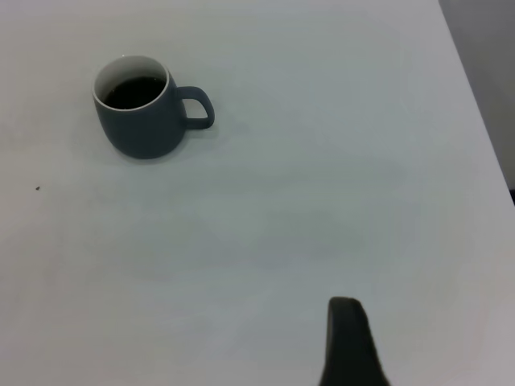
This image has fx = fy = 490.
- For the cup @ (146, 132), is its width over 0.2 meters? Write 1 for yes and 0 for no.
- 0
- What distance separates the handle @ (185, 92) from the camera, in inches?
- around 22.4 inches
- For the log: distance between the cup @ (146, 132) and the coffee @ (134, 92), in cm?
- around 7.0 centimeters
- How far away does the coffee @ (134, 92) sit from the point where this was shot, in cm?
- around 58.4 centimeters
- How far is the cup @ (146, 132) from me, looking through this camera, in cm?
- around 54.4 centimeters
